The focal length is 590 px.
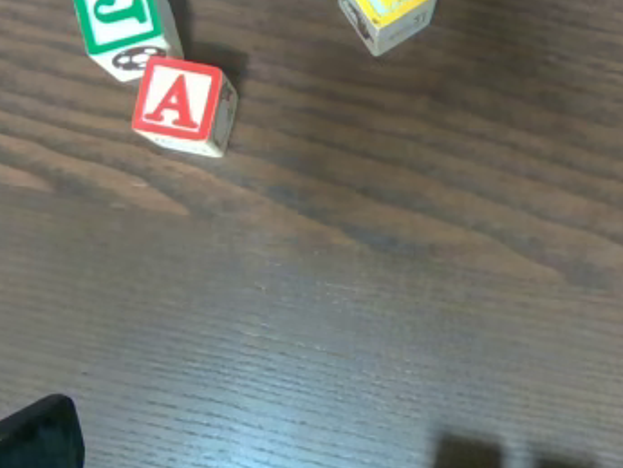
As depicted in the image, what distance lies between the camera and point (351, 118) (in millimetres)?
252

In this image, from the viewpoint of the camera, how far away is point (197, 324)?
0.253m

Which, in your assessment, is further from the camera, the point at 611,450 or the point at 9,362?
the point at 9,362

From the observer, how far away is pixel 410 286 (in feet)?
0.806

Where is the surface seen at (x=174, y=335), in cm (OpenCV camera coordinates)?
(-5.7, 4.3, 25.3)

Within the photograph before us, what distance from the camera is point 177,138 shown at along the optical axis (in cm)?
22.7

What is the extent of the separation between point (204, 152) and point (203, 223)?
0.031 meters

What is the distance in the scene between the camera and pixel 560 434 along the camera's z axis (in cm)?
23.6

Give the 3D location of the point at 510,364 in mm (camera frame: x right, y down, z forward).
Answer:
(83, 54, 240)

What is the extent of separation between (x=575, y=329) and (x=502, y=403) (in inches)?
1.71

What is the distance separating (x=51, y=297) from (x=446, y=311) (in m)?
0.168

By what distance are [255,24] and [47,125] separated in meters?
0.101

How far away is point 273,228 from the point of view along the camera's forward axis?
0.252m

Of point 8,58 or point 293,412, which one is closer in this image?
point 293,412

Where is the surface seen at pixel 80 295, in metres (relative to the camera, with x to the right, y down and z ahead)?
(-0.098, 0.026, 0.258)

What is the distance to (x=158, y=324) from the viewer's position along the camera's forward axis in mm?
254

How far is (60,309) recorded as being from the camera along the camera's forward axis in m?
0.258

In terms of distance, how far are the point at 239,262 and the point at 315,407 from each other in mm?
68

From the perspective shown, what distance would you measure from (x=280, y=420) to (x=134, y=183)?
11.8 cm

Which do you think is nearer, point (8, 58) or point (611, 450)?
point (611, 450)

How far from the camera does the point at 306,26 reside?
25.6 cm
